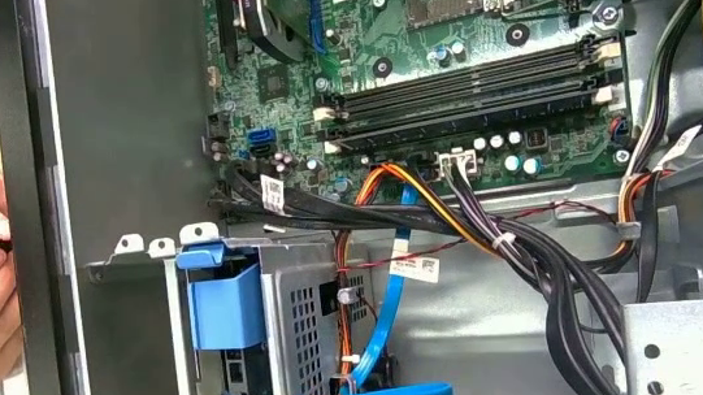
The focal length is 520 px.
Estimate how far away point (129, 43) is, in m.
0.27
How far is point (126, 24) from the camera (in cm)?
26.6
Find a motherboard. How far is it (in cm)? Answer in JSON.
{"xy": [354, 61], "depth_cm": 31.2}
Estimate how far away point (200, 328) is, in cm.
19.7
